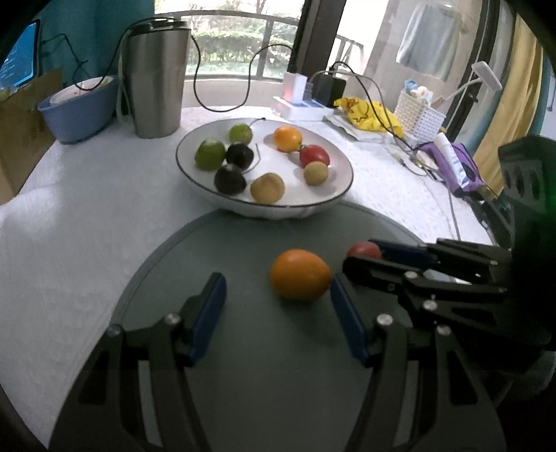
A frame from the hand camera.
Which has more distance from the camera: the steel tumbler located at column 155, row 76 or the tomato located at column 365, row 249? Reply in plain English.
Looks like the steel tumbler.
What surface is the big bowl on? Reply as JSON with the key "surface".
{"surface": "table"}
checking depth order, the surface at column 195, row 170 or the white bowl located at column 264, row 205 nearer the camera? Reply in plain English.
I'd say the white bowl located at column 264, row 205.
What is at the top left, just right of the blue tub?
A metal tumbler
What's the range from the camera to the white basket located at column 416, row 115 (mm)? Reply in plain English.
The camera is 354 mm from the white basket located at column 416, row 115.
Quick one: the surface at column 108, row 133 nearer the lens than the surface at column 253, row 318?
No
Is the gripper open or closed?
The gripper is open.
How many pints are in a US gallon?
Eight pints
